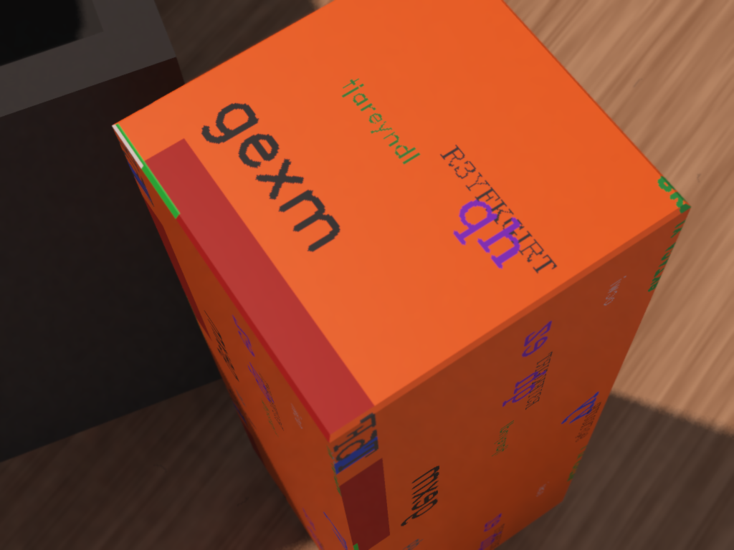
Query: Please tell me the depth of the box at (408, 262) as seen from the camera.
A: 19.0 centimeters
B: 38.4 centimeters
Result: A
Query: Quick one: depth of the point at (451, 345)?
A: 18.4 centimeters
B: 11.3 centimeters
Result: A
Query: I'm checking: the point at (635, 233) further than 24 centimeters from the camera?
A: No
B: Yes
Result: A
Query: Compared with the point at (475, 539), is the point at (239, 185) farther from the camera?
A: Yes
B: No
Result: B
